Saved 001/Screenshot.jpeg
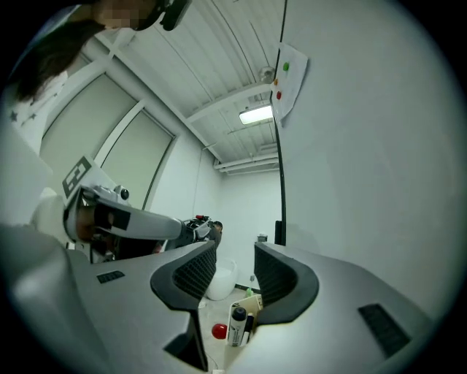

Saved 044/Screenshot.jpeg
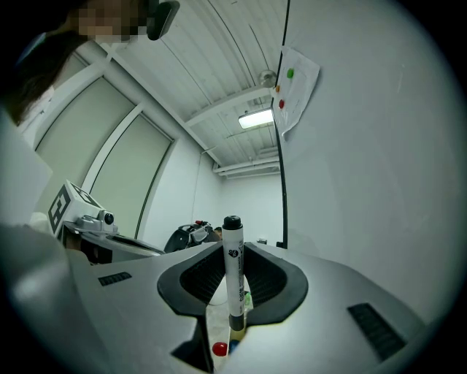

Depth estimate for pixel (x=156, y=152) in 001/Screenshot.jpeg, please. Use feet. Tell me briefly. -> The depth is 5.3ft.
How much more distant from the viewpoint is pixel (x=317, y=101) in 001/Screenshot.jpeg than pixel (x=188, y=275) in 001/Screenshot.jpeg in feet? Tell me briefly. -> 0.2ft, approximately.
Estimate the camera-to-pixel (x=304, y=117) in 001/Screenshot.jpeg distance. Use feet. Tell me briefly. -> It's about 0.5ft away.
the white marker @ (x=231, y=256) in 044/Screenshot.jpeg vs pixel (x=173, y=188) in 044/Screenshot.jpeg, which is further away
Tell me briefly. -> Pixel (x=173, y=188) in 044/Screenshot.jpeg, by depth.
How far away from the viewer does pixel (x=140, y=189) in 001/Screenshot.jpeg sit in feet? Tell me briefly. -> Roughly 4.5ft.
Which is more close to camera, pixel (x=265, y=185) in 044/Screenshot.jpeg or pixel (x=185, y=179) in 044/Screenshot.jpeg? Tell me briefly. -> Pixel (x=185, y=179) in 044/Screenshot.jpeg is nearer.
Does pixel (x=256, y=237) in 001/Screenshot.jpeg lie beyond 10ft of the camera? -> No
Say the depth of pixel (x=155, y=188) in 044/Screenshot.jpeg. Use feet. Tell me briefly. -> It's about 4.8ft away.
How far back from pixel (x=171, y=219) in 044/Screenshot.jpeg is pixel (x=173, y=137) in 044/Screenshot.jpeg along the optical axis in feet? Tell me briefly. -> Close to 0.9ft.
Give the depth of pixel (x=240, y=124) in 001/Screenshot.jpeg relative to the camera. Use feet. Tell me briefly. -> Approximately 6.6ft.
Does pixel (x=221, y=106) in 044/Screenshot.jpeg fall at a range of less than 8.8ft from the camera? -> Yes
